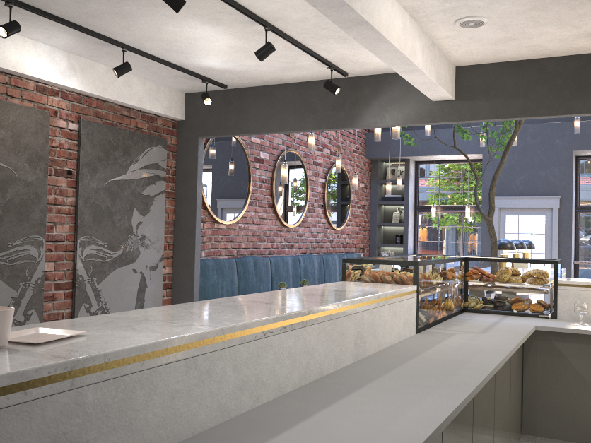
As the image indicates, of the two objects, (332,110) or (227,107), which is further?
(227,107)

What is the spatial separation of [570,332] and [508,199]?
7.08 metres

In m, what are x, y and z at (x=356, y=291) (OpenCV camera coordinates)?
(0.33, 0.38, 3.38)

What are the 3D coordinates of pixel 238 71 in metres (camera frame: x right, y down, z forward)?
(-0.55, -1.44, 6.01)

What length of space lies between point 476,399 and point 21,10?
3.97 meters

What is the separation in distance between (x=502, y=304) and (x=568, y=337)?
0.68 m

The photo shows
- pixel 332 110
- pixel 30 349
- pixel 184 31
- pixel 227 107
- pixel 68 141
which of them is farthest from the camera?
pixel 227 107

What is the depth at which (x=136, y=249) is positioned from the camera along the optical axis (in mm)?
6401

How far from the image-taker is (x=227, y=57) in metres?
5.54

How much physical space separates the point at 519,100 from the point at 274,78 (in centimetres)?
233

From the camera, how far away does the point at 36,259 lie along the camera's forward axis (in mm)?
5290

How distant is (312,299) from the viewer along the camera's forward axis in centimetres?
287

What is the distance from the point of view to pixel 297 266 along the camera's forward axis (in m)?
9.39

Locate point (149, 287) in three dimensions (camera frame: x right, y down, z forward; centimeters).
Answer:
(-153, 69, 659)

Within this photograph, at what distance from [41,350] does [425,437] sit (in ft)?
3.66

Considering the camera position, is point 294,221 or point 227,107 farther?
point 294,221

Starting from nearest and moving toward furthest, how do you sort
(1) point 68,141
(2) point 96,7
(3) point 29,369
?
(3) point 29,369
(2) point 96,7
(1) point 68,141

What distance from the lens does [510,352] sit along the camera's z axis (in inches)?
133

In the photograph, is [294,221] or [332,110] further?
[294,221]

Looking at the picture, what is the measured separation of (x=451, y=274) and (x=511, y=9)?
192 cm

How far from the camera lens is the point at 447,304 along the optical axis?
4614mm

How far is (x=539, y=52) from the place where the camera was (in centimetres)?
516

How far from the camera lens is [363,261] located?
13.3 ft
